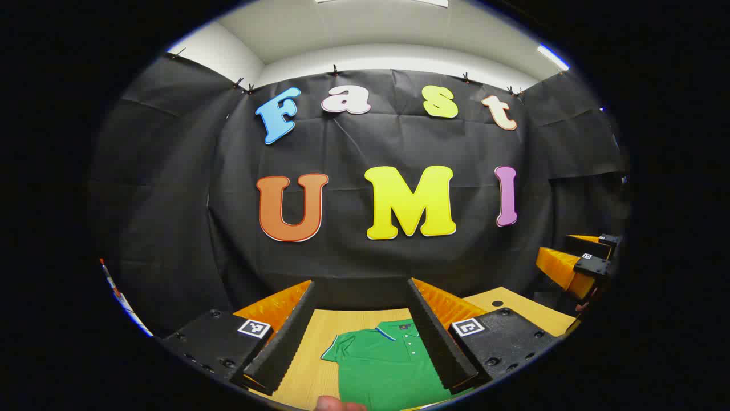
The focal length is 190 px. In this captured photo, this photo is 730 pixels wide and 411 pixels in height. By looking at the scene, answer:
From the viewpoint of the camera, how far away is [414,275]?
1.998ft

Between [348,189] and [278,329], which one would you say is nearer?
[278,329]

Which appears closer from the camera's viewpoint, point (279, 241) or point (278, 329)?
point (278, 329)

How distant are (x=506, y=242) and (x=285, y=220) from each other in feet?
3.091

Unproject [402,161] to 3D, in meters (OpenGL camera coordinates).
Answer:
(0.144, 0.202, -0.658)

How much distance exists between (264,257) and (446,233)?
2.308ft

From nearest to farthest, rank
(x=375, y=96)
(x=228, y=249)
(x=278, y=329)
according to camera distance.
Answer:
(x=278, y=329) → (x=228, y=249) → (x=375, y=96)

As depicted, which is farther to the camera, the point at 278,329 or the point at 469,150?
the point at 469,150

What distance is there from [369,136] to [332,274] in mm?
615

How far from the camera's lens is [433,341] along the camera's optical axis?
0.219ft

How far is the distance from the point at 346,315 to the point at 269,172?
2.355ft

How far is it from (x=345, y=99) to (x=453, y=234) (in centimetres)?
82.7

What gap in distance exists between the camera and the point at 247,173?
26.26 inches

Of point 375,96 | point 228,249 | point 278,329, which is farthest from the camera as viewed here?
point 375,96

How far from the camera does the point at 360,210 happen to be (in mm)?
641

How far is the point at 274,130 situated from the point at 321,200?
0.463m

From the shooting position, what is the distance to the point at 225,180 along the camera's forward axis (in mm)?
600

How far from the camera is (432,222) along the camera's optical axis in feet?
2.049

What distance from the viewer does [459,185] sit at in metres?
0.638

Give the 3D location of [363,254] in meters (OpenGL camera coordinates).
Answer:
(-0.002, -0.180, -0.619)

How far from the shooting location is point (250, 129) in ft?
2.278

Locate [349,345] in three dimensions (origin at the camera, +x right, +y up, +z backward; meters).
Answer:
(-0.043, -0.450, -0.390)

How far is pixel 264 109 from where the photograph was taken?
2.330 ft
